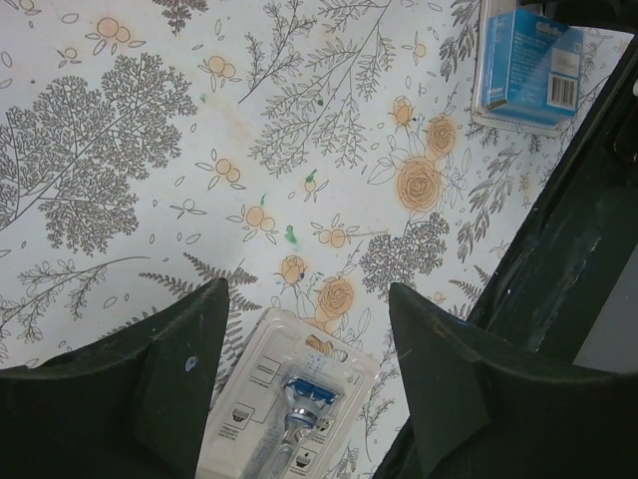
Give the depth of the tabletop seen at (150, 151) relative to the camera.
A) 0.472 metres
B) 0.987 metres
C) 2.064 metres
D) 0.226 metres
D)
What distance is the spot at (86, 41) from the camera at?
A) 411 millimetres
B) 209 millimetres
B)
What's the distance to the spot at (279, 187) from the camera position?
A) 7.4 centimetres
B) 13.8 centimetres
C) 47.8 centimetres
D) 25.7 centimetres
D)
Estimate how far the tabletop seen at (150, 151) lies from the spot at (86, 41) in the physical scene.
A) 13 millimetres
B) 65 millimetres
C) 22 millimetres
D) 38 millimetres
B)
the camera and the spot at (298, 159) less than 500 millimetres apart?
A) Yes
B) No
A)
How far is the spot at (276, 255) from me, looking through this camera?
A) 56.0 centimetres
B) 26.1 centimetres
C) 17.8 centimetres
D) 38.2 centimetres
B)
